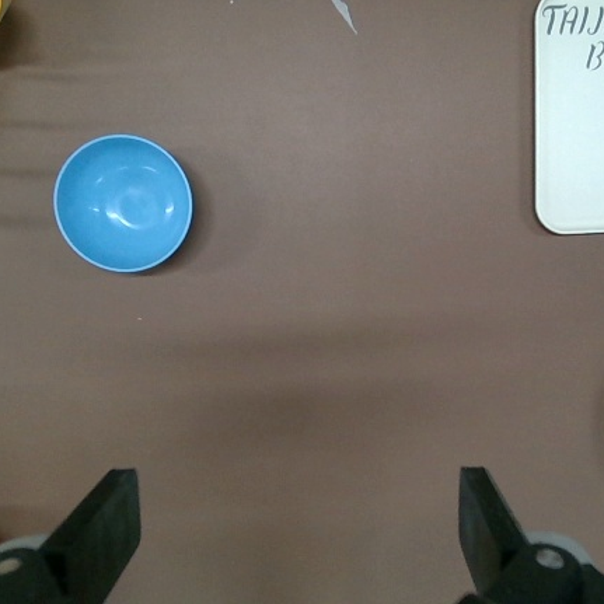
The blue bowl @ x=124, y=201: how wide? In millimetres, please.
133 millimetres.

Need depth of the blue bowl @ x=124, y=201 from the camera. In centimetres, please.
57 centimetres.

